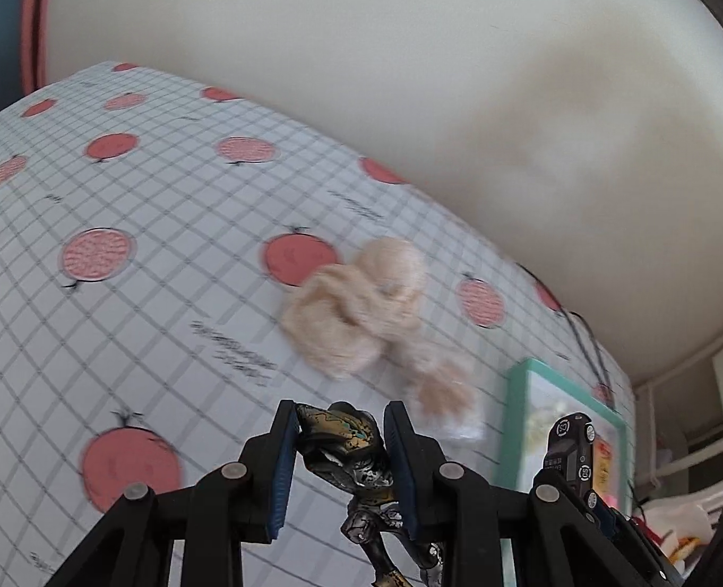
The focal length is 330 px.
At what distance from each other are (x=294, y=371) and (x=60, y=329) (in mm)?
183

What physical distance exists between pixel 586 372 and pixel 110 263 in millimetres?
557

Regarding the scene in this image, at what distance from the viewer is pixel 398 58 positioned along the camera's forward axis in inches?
14.71

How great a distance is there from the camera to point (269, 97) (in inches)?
18.70

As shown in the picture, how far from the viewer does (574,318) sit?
0.422m

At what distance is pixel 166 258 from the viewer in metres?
0.228

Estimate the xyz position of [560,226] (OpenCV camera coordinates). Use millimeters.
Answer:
(304, -108, 425)

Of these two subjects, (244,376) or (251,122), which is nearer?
(244,376)

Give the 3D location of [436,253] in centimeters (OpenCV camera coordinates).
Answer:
(8.3, -4.5, 35.7)

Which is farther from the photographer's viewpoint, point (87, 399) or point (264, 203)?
point (264, 203)

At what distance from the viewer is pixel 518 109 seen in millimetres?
353

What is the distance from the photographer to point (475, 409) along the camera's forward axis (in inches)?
9.01

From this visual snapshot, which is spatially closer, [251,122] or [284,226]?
[284,226]

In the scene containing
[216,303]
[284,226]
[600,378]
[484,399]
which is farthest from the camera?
[600,378]

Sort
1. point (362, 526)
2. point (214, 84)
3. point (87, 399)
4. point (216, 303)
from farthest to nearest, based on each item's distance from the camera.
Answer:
point (214, 84)
point (216, 303)
point (87, 399)
point (362, 526)

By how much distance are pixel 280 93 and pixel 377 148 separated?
0.638 feet

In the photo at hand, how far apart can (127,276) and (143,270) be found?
0.045 ft

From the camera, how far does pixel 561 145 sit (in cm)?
35.4

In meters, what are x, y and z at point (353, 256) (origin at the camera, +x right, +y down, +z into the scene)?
(-0.007, -0.035, 0.305)

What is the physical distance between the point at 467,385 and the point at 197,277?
0.742ft

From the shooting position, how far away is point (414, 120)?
427 mm

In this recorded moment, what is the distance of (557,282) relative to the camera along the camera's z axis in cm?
47.6

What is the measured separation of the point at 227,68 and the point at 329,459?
2.084 feet
